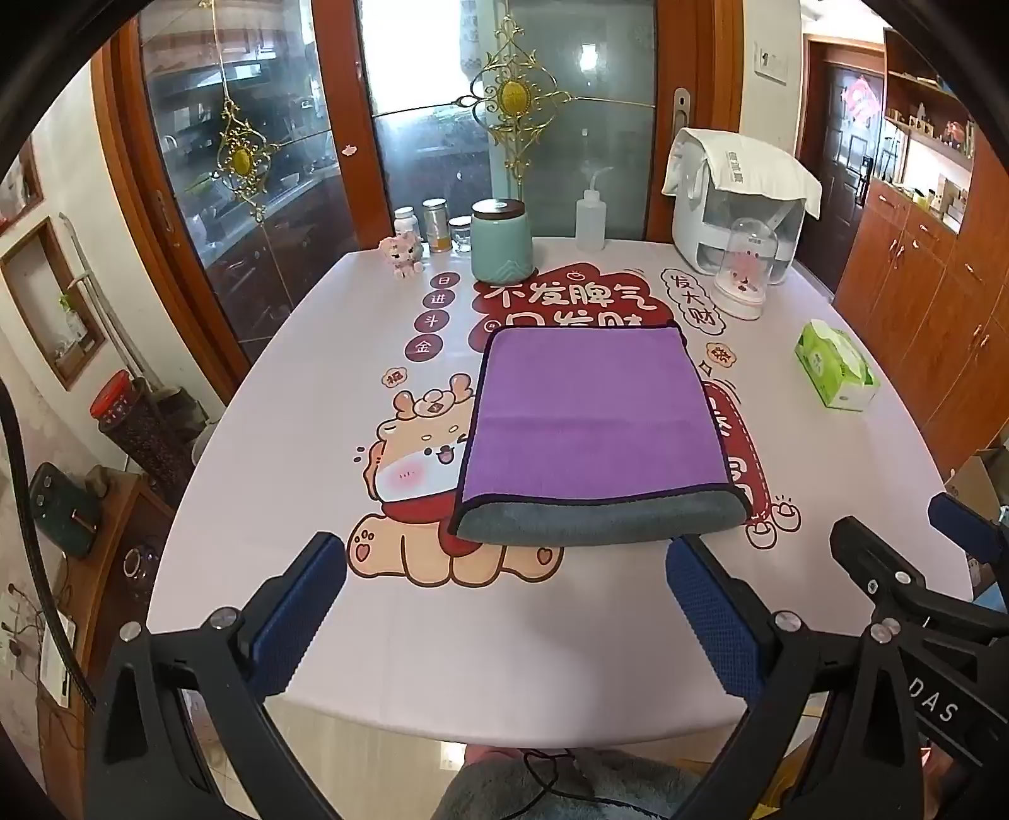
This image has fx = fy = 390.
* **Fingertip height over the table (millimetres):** 216
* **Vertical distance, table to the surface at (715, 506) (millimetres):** 23
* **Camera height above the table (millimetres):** 338
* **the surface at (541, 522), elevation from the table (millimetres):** 16
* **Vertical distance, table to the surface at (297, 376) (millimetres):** 0
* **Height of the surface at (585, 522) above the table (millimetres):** 15
